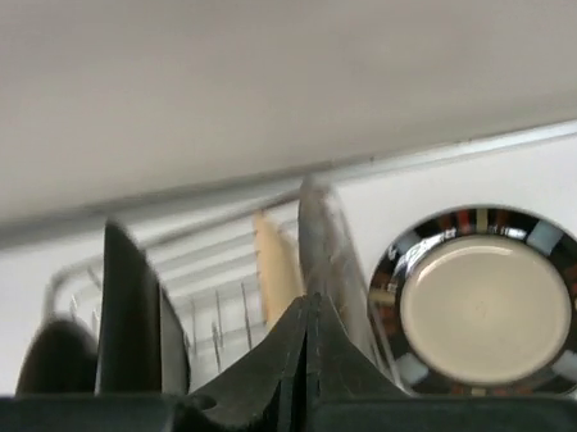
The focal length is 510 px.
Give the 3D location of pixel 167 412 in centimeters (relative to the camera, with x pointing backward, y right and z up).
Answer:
(-3.4, -0.8, -1.3)

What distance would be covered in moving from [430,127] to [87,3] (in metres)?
0.400

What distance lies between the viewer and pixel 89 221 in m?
0.735

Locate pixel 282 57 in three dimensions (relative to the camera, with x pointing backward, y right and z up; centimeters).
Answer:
(-55.8, -0.5, 17.1)

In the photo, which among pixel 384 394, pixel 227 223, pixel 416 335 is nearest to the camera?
pixel 384 394

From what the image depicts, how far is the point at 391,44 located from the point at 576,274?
30.2cm

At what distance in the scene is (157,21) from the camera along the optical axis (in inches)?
20.75

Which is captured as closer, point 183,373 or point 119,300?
point 119,300

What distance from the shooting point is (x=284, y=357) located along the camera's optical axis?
0.096 m

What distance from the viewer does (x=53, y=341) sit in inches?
13.96

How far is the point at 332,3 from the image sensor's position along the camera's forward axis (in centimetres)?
51.2

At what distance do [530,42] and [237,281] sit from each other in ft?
1.381

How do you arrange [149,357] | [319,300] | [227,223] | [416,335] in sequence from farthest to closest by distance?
[227,223] > [416,335] > [149,357] > [319,300]

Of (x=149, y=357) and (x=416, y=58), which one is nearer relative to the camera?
(x=149, y=357)

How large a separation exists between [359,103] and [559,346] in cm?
34.4

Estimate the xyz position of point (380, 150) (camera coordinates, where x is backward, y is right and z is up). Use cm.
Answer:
(-66.0, 12.0, 8.5)

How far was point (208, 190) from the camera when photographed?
0.708 m

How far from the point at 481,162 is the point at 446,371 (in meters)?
0.269

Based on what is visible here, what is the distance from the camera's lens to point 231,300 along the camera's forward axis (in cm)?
58.0

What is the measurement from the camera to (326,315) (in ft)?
0.408

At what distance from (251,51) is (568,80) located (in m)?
0.367

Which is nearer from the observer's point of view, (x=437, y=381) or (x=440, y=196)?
(x=437, y=381)

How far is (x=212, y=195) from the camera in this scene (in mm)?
702
